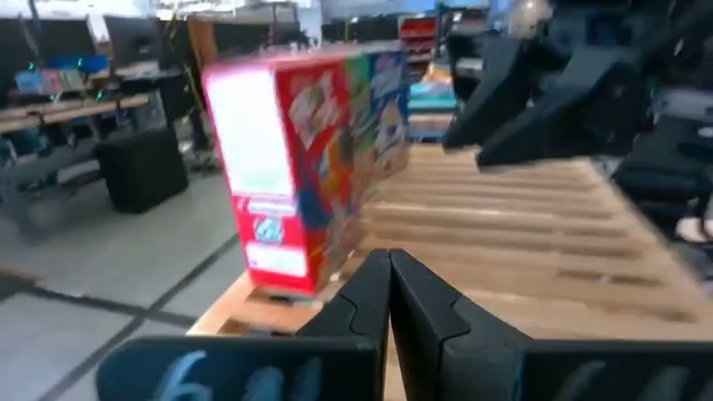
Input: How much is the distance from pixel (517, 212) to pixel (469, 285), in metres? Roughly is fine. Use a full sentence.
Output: The direct distance between pixel (517, 212) and pixel (469, 285) works out to 0.11 m.
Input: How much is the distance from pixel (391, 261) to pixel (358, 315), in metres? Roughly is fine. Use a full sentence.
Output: The direct distance between pixel (391, 261) and pixel (358, 315) works out to 0.03 m.
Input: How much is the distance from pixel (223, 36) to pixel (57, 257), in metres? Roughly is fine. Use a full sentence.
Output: The direct distance between pixel (223, 36) and pixel (57, 257) works out to 3.31 m.
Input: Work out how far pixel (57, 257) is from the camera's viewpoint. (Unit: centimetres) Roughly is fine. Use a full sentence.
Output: The distance from the camera to pixel (57, 257) is 236 cm.
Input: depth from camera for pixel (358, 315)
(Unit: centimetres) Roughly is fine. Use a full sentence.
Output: Pixel (358, 315) appears at a camera distance of 6 cm.
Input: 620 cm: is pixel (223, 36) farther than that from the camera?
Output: nope
